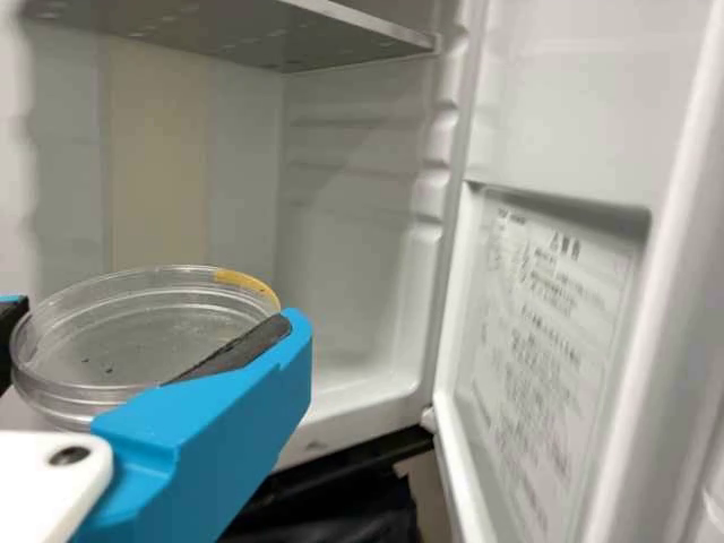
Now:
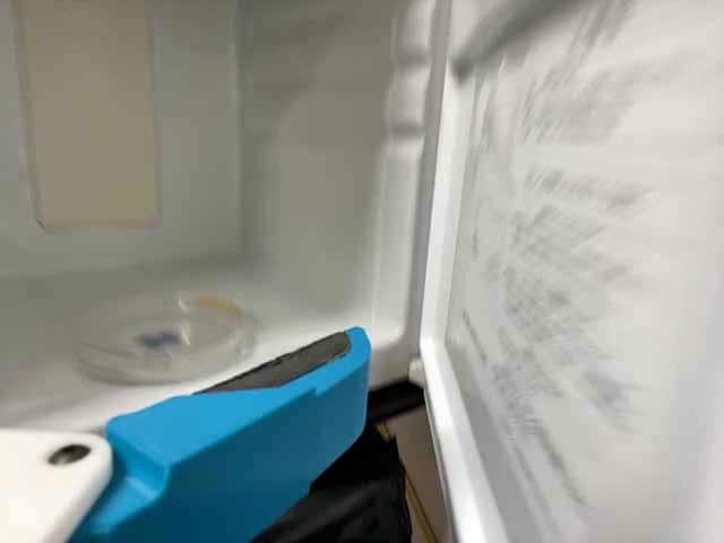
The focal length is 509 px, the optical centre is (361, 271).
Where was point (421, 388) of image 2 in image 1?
[432, 434]
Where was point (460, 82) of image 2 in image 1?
[473, 195]
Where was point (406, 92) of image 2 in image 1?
[429, 189]
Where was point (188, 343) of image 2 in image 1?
hidden
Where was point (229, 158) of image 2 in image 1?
[268, 218]
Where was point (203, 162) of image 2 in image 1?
[246, 221]
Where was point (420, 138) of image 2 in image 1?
[439, 228]
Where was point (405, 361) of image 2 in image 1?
[418, 409]
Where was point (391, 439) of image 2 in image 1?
[404, 476]
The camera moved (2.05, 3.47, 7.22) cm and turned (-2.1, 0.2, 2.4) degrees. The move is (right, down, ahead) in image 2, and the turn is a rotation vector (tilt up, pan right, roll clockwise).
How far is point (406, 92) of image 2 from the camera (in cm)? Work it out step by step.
In image 1: (429, 189)
Lens distortion: small
With the camera's turn undone = (429, 189) rotated by (2.1, -0.2, -2.4) degrees = (424, 167)
Parallax in y = 167 - 92 = 75 px
Pixels from centre = 167 - 271 = -104 px
Depth = (focal length · move down - pixels from centre · move ahead) / parallax = (509 · 3.47 - (-104) · 7.22) / 75 = (1766.23 - (-750.88)) / 75 = 2517.11 / 75 = 33.6 cm
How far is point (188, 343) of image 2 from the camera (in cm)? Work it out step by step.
In image 1: hidden, so can't triangulate
Depth by eye ≈ 33.9 cm
